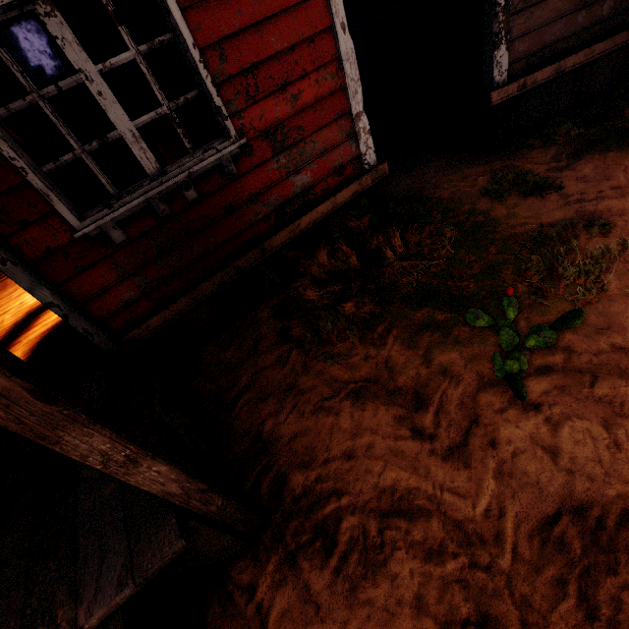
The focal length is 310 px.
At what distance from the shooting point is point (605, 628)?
137 centimetres

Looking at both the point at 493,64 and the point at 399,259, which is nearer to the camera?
the point at 399,259

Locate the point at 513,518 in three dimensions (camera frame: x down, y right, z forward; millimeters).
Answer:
(1083, 1057, 1671)

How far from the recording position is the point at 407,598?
1.62 metres

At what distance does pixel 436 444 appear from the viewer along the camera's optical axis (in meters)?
1.99

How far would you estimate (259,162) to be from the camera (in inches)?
110

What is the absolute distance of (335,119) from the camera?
3010mm

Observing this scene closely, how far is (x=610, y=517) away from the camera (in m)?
1.56

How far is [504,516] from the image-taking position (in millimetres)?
1681

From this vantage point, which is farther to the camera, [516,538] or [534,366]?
[534,366]

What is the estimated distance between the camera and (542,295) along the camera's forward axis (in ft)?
8.00

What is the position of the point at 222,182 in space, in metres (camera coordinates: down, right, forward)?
(-1.14, -0.79, 2.71)

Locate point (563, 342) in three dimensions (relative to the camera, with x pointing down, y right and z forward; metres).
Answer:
(0.19, 1.70, 2.14)

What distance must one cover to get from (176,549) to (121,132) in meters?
2.60

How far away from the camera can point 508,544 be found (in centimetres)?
160

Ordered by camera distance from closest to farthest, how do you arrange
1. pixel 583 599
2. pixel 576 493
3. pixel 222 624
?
pixel 583 599
pixel 576 493
pixel 222 624

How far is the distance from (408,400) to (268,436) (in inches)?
42.3

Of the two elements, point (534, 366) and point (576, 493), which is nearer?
point (576, 493)

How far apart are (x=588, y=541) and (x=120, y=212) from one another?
135 inches

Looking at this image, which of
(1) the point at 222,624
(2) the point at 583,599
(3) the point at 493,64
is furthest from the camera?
(3) the point at 493,64

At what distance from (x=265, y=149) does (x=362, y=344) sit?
191 centimetres

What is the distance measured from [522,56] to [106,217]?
458 cm

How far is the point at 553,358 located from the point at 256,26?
3200 millimetres
